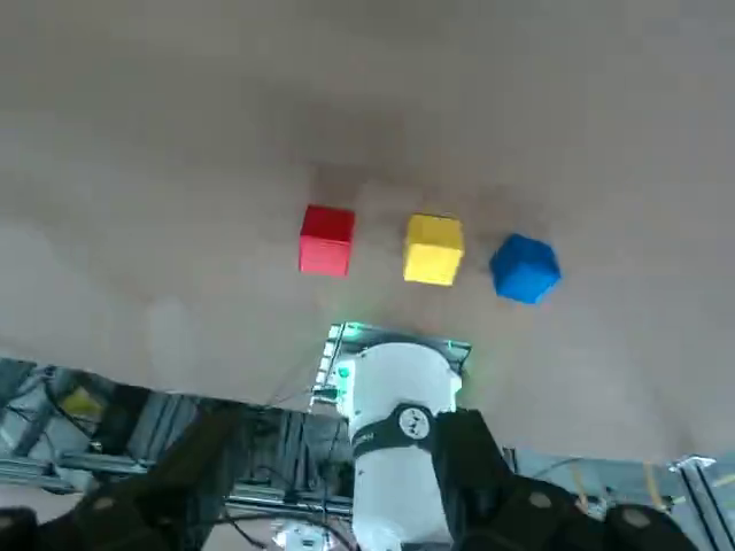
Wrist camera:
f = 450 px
How much depth separates the red cube @ (327, 241) from the spot at (92, 232)? In centimeters, please. 6.7 centimeters.
Please give distance of the red cube @ (327, 241) from the spot at (92, 232). In centimeters, please. 27.3 centimeters.
What's the range from the camera to the spot at (685, 295)? In centimeters, please. 51.0 centimeters.
Which is further off, the spot at (287, 21) or the spot at (105, 301)? The spot at (105, 301).
What is the direct line distance between the spot at (650, 29) and the spot at (293, 232)? In centimeters, please. 34.6 centimeters.
Along the viewing direction, how far away is the spot at (471, 286)? In centimeters, please. 51.4 centimeters.
Where along the depth axis is the spot at (650, 29), counting from the camera? In centimeters, please. 31.7 centimeters.
What depth does the camera see the spot at (293, 232) at? In centimeters, please. 46.8 centimeters.
